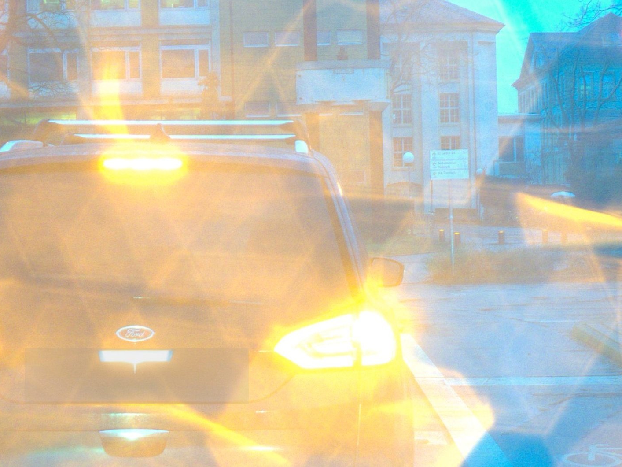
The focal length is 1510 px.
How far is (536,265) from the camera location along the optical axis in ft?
41.6

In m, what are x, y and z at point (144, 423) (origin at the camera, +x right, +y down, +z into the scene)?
(-0.52, 0.59, 4.70)

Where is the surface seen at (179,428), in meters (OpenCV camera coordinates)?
(-0.41, 0.60, 4.68)

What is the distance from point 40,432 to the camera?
470 centimetres

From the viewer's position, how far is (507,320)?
12.6 meters

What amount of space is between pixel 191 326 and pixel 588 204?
8.38 m

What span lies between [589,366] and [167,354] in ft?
27.2

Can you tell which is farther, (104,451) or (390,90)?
(390,90)

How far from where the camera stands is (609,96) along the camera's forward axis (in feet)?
41.2

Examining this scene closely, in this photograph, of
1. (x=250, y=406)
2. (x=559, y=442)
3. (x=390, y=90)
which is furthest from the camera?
(x=390, y=90)

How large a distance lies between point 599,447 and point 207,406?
827 cm

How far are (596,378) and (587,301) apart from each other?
25.1 inches

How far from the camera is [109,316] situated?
474 cm

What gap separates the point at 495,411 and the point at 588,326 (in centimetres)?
106

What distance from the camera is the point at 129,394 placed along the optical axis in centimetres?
471

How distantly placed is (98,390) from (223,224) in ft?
2.12

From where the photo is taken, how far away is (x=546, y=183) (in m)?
12.6

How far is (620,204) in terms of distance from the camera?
491 inches

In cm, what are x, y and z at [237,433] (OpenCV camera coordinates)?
(-23, 62, 472)

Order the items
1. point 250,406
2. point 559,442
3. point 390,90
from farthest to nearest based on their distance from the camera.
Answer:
point 390,90
point 559,442
point 250,406

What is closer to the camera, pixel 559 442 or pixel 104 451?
pixel 104 451

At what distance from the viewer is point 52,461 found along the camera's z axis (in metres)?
4.66

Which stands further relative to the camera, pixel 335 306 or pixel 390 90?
pixel 390 90
